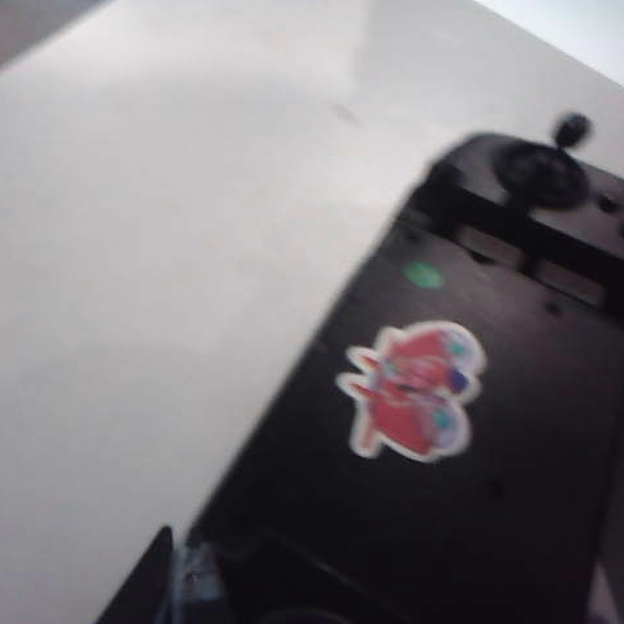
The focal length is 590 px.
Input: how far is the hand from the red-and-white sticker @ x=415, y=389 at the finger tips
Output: 3.6in
